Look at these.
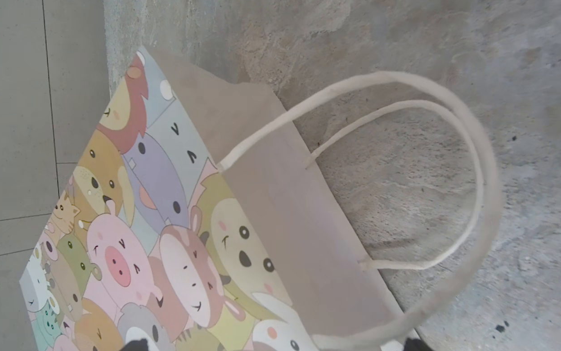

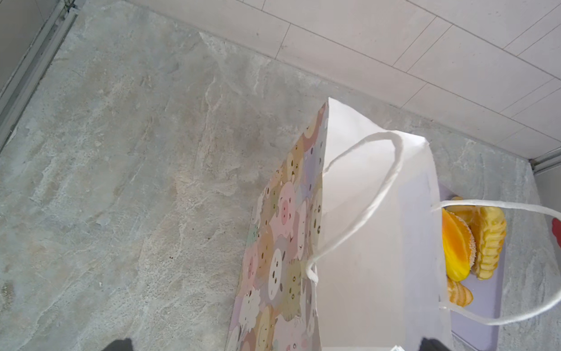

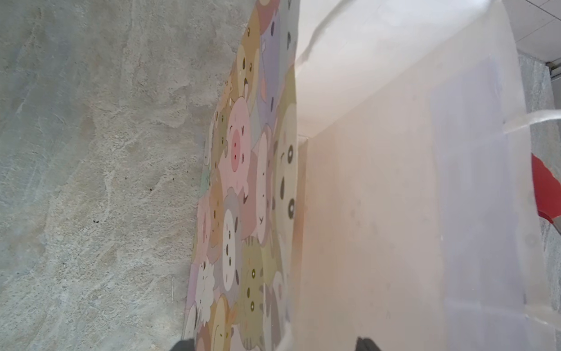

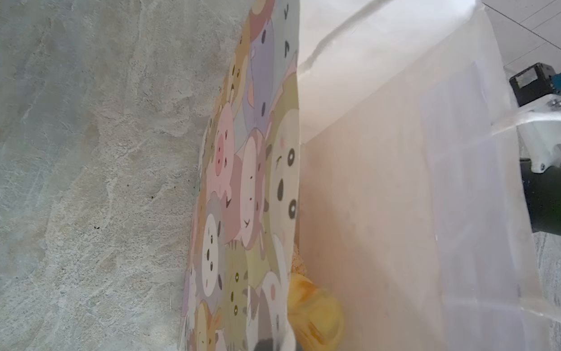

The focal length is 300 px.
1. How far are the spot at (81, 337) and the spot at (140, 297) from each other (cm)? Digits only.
5.5
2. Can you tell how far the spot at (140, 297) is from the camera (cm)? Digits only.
29.8
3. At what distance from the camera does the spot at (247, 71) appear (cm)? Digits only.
14.2
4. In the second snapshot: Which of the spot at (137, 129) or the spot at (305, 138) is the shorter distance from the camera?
spot at (305, 138)
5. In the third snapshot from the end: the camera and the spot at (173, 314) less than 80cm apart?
Yes
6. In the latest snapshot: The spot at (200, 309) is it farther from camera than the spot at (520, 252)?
Yes
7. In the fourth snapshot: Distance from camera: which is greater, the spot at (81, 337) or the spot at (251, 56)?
spot at (81, 337)
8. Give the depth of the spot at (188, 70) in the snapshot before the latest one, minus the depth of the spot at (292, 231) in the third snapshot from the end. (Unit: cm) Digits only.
7.0
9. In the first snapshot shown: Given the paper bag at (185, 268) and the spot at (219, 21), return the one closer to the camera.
paper bag at (185, 268)
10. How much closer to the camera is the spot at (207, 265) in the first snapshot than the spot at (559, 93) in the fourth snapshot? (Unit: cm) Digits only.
14.7
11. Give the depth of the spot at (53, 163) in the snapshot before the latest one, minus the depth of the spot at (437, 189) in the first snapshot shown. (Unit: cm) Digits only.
11.3
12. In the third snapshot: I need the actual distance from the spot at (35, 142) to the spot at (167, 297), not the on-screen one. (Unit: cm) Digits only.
18.9
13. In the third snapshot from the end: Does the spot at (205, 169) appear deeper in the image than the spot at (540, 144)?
No
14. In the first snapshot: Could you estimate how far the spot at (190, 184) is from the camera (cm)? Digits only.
14.5
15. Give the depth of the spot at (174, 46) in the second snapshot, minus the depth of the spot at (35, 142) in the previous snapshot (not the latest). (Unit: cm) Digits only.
27.1
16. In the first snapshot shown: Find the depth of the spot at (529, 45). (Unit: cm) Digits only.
14.8
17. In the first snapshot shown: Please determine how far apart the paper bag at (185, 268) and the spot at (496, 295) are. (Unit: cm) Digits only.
16.5
